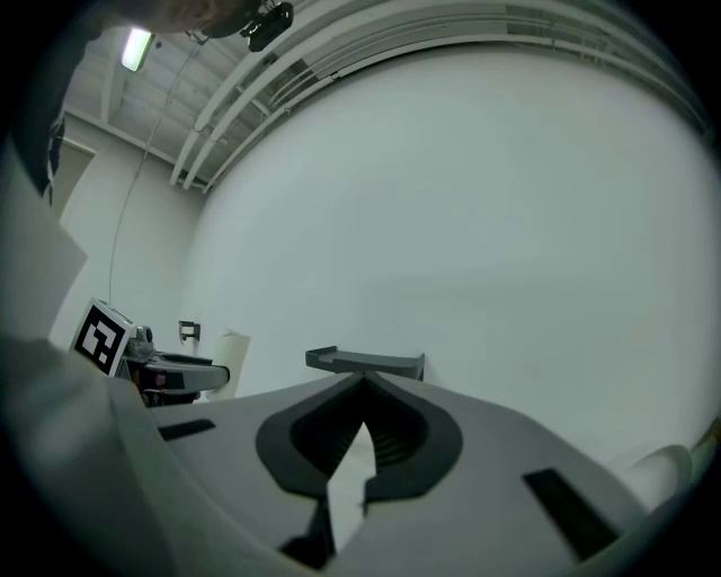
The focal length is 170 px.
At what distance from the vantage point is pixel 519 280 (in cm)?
21.1

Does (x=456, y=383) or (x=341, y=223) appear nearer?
(x=456, y=383)

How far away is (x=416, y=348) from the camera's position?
26.4cm

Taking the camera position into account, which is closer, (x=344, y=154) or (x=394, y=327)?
(x=394, y=327)

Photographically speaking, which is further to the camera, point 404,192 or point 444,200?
point 404,192

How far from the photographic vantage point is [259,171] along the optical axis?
742mm

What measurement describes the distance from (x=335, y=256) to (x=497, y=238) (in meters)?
0.319

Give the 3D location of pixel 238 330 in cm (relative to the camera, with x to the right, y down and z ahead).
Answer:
(-43.6, 15.0, 50.7)

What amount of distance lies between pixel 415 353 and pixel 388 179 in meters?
0.372

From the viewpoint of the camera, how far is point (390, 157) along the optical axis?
36.5 cm

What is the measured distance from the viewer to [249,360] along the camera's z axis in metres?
0.452

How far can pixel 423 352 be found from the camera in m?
0.258

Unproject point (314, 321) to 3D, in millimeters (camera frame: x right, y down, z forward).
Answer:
(-106, 74, 362)

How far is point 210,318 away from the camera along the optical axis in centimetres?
66.5

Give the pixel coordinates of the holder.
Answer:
[366,362]

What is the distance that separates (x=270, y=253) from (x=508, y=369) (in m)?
0.634

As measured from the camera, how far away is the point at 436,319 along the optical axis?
25.9 cm

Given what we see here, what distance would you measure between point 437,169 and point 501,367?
0.393 metres
